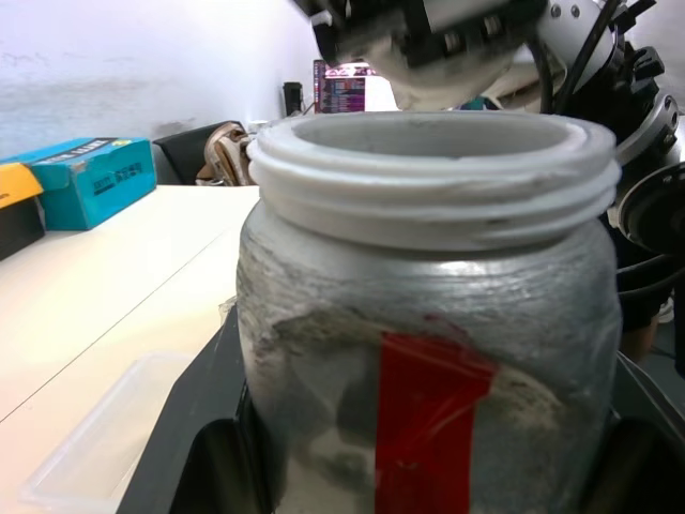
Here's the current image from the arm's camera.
- Could you figure out which of point (615, 109) and point (87, 446) is farther away? Reply in plain English.
- Checking point (615, 109) against point (87, 446), the farther from the camera turns out to be point (87, 446).
- Need depth of point (69, 142) from the camera. Reply in plain English.
- The scene depth at point (69, 142) is 820 millimetres.
- How far into the scene is point (65, 59), counting from the camera? Reply in plain English.
- The distance between the lens and point (65, 59) is 848 millimetres.
